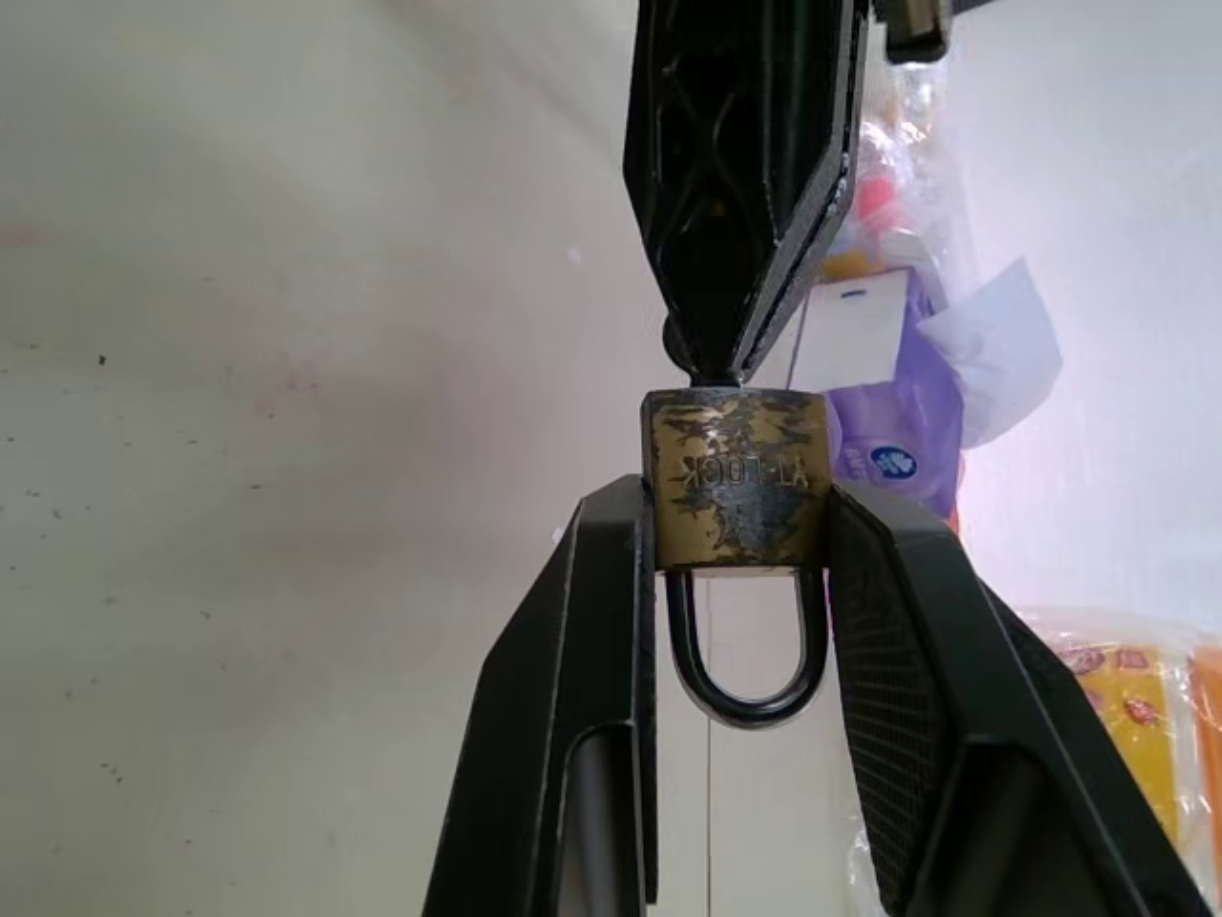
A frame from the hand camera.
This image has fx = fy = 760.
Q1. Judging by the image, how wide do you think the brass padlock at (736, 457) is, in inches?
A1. 0.9 inches

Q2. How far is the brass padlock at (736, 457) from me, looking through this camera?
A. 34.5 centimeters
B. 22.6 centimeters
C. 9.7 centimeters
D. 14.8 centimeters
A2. C

